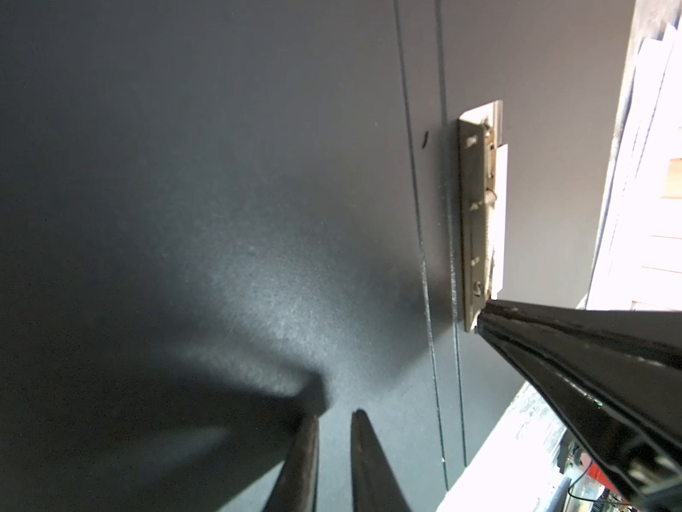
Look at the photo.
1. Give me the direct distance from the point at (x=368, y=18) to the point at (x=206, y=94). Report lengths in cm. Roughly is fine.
Around 5 centimetres
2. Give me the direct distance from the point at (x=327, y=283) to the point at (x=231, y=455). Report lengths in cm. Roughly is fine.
Around 5 centimetres
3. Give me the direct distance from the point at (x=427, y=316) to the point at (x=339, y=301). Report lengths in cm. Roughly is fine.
Around 5 centimetres
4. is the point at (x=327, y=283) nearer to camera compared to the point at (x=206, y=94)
No
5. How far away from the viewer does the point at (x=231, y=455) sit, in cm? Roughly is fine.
Around 8 centimetres
